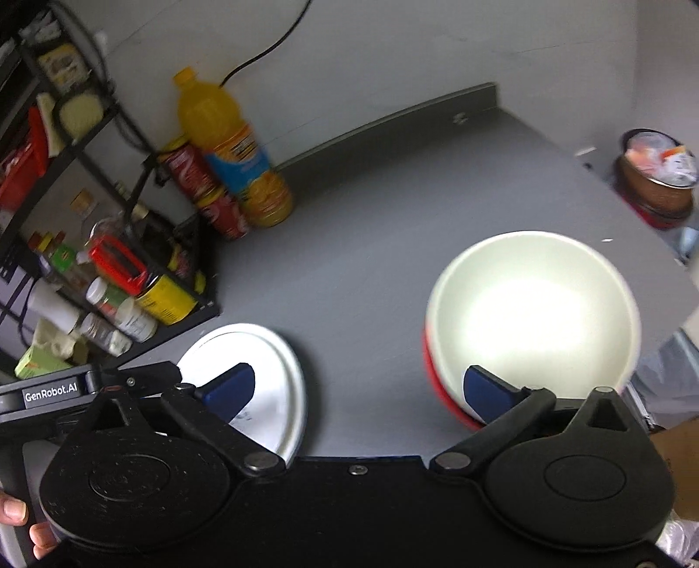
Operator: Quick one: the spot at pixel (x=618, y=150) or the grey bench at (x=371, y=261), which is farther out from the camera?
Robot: Looking at the grey bench at (x=371, y=261) and the spot at pixel (x=618, y=150), the one further back is the spot at pixel (x=618, y=150).
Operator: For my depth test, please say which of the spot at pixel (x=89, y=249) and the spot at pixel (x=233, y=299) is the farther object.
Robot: Between the spot at pixel (x=233, y=299) and the spot at pixel (x=89, y=249), the one that lies farther from the camera is the spot at pixel (x=233, y=299).
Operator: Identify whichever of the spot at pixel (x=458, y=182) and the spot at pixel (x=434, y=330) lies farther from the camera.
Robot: Comparing how far the spot at pixel (x=458, y=182) and the spot at pixel (x=434, y=330) are from the camera, the farther is the spot at pixel (x=458, y=182).
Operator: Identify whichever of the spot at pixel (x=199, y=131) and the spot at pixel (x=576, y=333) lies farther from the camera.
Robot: Depth comparison of the spot at pixel (x=199, y=131) and the spot at pixel (x=576, y=333): the farther is the spot at pixel (x=199, y=131).
